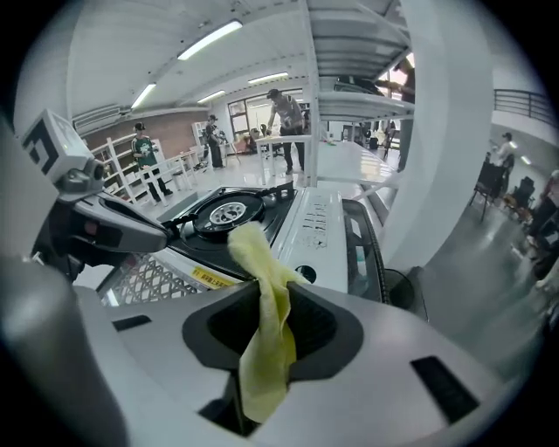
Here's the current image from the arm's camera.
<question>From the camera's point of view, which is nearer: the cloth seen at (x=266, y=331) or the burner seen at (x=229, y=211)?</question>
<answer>the cloth</answer>
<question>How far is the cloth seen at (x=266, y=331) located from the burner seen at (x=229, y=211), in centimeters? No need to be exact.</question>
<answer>approximately 21 centimeters</answer>
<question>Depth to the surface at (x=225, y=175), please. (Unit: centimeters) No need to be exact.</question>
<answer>approximately 310 centimeters</answer>
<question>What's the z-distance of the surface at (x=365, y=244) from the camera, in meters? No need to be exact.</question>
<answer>approximately 0.25 meters</answer>
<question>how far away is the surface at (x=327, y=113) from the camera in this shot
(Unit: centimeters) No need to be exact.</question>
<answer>approximately 99 centimeters</answer>
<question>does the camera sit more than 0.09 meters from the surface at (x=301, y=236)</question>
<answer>yes</answer>
